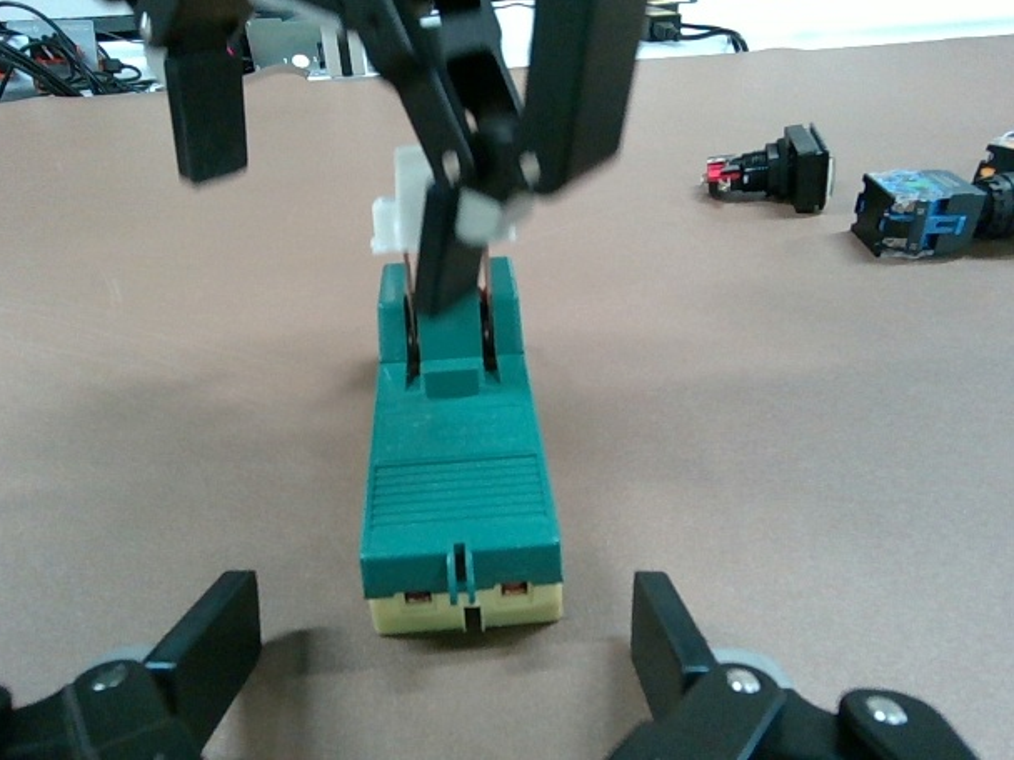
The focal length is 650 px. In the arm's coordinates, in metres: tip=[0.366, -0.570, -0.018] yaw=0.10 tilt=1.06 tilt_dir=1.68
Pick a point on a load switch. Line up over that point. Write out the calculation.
Load switch: at (456, 460)
Spot straight below the gripper: (444, 611)
Gap right in the picture ≈ 0.004 m
Gap up in the picture ≈ 0.015 m
Picture right, in the arm's axes = (cos(yaw), sin(yaw)) = (cos(0.10), sin(0.10)) = (0.995, 0.100)
Picture up, in the arm's axes = (-sin(yaw), cos(yaw)) = (-0.100, 0.995)
Move = gap right × picture right + gap up × picture up = 0.004 × (0.995, 0.100) + 0.015 × (-0.100, 0.995) = (0.002, 0.015) m
New position = tip + move = (0.366, -0.570) + (0.002, 0.015) = (0.368, -0.555) m
Length of the move = √(0.002² + 0.015²) = 0.015 m
Lined up before the move (within 0.02 m)? 0.015 < 0.02, so yes
